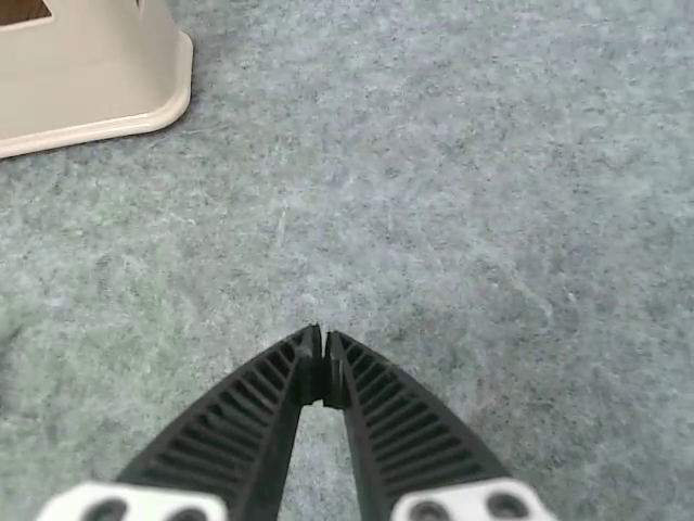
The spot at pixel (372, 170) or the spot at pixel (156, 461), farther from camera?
The spot at pixel (372, 170)

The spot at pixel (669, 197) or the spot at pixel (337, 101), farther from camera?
The spot at pixel (337, 101)

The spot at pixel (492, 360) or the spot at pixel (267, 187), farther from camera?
The spot at pixel (267, 187)

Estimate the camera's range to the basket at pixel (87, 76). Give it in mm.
200 mm

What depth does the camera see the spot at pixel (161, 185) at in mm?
213 mm

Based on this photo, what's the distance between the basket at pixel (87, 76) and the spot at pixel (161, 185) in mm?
51 mm

